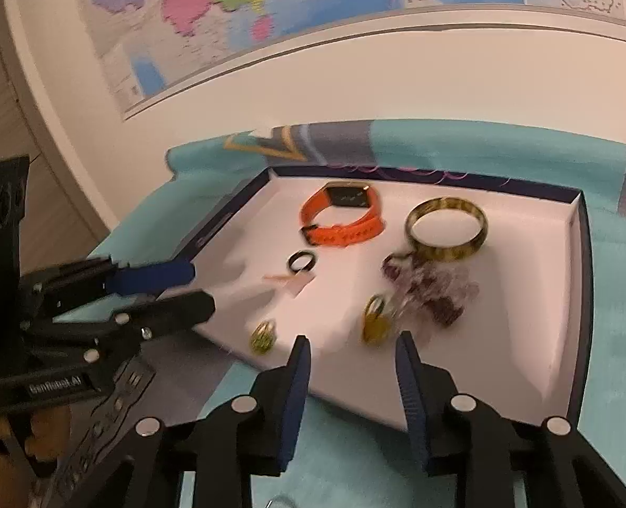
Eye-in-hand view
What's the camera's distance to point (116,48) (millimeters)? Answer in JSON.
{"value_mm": 463}

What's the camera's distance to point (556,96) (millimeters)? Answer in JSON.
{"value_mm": 191}

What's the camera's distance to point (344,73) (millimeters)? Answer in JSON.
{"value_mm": 300}

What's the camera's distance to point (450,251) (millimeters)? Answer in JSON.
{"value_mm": 199}

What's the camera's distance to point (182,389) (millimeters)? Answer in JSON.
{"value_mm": 202}

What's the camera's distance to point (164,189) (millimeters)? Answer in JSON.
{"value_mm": 518}

